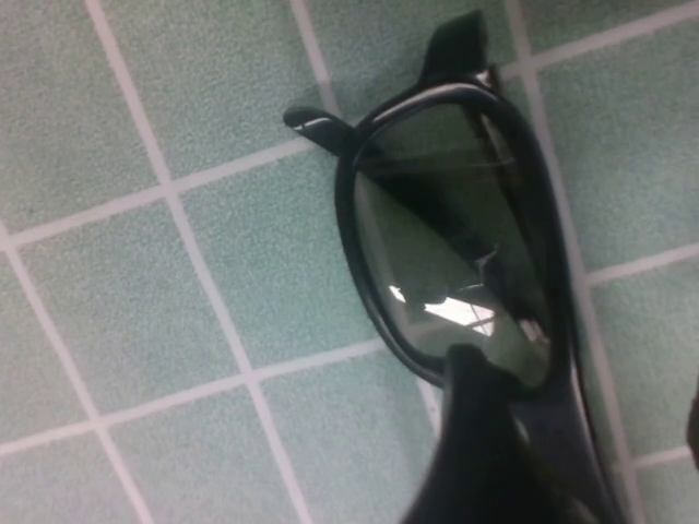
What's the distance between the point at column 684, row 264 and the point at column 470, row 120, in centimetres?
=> 6.1 centimetres.
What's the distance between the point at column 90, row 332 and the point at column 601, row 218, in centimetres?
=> 12.5 centimetres.
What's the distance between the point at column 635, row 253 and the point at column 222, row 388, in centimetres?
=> 10.4 centimetres.
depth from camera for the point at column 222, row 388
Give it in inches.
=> 6.6 inches.
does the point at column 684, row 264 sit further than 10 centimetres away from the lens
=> Yes.
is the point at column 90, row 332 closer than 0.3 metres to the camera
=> Yes.
